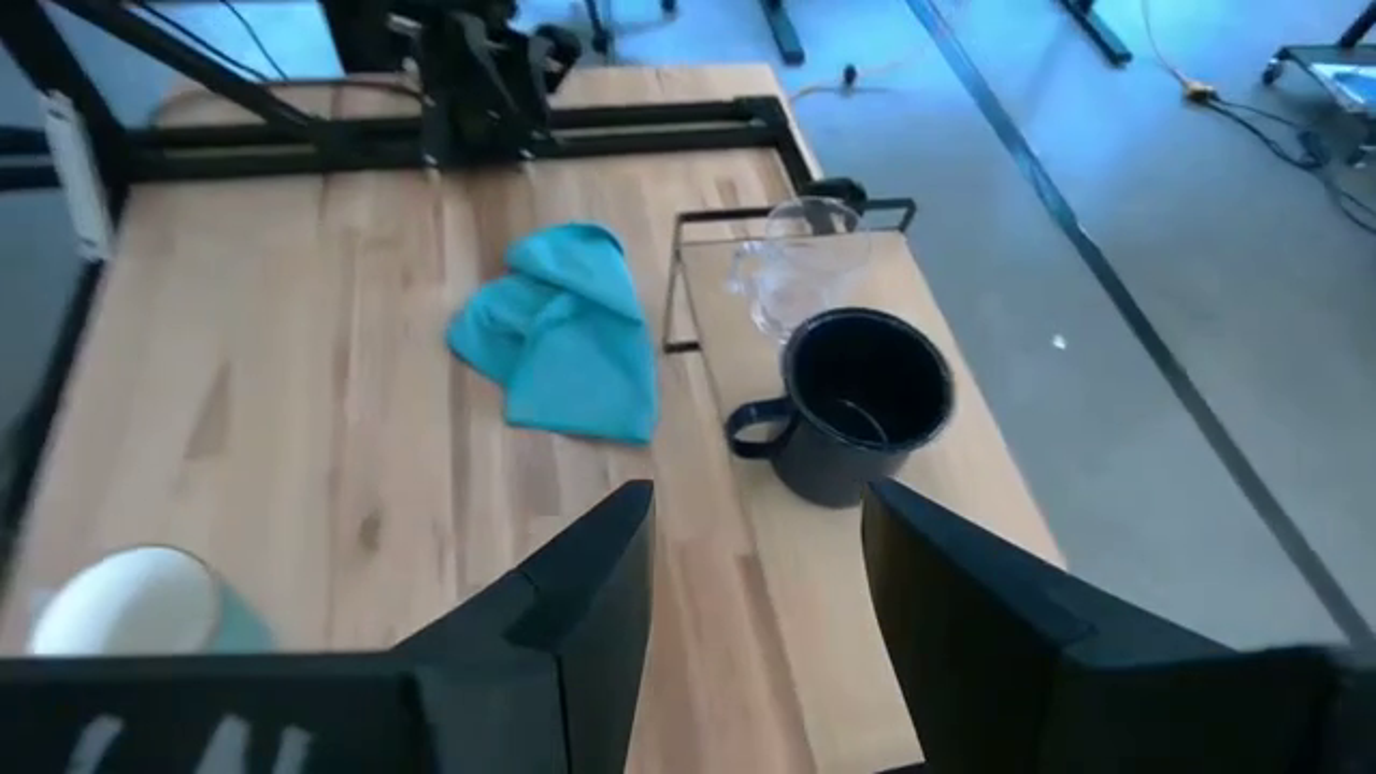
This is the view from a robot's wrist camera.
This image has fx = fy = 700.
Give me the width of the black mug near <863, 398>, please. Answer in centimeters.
8.8 centimeters
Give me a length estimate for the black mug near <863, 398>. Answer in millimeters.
127 millimeters
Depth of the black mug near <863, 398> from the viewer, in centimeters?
46.8 centimeters
